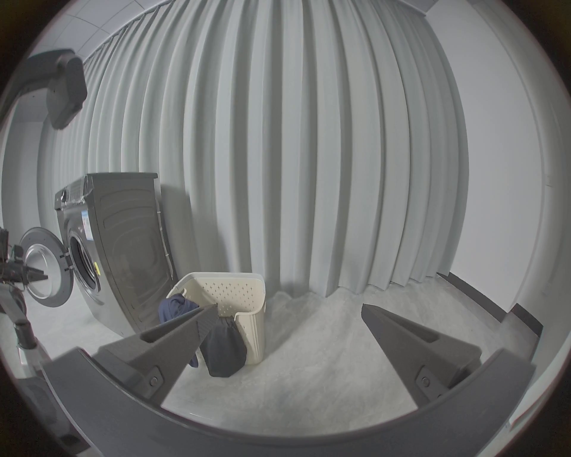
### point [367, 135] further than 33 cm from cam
yes

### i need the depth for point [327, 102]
69.9 cm

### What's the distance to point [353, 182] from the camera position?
86.2 cm

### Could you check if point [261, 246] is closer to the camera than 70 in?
yes

